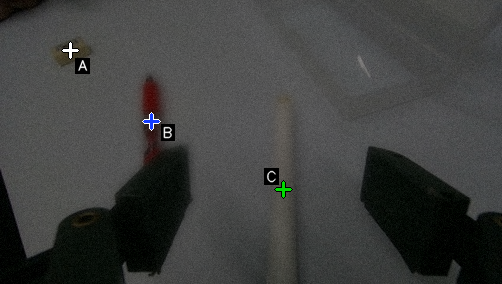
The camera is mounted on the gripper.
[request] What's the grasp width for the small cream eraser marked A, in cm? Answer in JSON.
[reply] {"value_cm": 2.1}
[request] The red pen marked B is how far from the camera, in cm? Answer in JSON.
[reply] {"value_cm": 18.0}
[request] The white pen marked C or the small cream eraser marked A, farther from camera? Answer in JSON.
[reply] {"value": "small cream eraser"}
